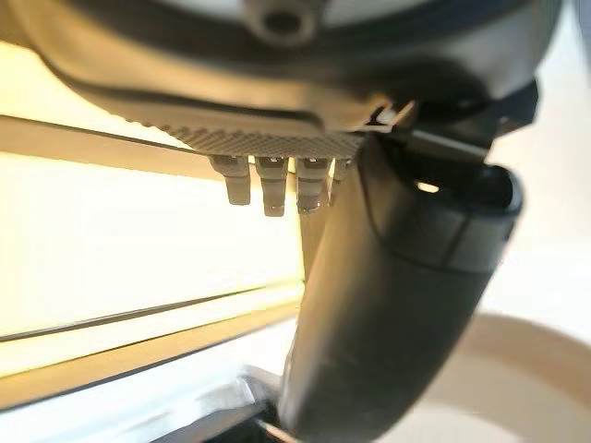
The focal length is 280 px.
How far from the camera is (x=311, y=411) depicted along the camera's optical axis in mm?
106

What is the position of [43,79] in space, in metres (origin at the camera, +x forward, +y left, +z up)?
(0.216, 0.208, 0.121)

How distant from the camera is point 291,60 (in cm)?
5.4

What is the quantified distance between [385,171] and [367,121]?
0.043 ft

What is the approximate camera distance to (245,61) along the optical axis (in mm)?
53

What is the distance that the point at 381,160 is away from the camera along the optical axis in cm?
6.6

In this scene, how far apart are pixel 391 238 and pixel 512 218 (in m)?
0.03

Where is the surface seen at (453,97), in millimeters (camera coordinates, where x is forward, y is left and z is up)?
(54, -28, 26)

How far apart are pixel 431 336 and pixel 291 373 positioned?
2.36 inches

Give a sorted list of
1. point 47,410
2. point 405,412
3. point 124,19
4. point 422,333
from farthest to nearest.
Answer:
point 47,410 → point 405,412 → point 422,333 → point 124,19

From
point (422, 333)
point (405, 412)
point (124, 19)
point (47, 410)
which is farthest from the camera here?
point (47, 410)

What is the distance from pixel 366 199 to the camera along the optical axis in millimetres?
71

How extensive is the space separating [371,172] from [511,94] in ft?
0.10

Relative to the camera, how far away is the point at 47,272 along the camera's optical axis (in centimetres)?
23.1

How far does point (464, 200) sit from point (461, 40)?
0.096ft

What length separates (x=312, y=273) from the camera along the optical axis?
9.7 cm

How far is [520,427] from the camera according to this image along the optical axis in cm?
19.6

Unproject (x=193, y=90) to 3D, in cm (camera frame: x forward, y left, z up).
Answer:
(5.8, 2.4, 2.9)

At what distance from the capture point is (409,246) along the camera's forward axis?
2.48 inches

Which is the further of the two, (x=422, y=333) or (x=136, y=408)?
(x=136, y=408)

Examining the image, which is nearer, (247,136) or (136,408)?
(247,136)

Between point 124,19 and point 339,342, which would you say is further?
point 339,342
